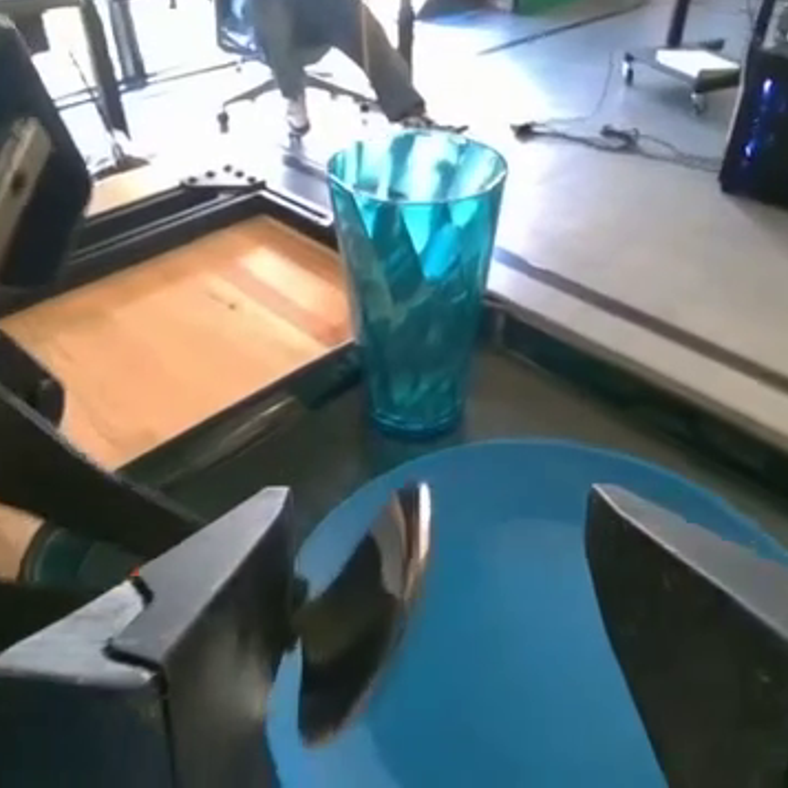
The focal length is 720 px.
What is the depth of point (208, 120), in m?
3.110
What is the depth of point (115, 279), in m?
0.591
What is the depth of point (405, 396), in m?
0.421
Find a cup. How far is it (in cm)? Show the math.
Pixel: (416, 179)
Edges: (372, 418), (424, 132)
Size in pixels = sqrt((424 - 372)^2 + (418 - 132)^2) = 291 px
Actual size: about 17.2 cm
Distance = focal length * actual size / size in pixels = 720 * 17.2 / 291 = 42.6 cm
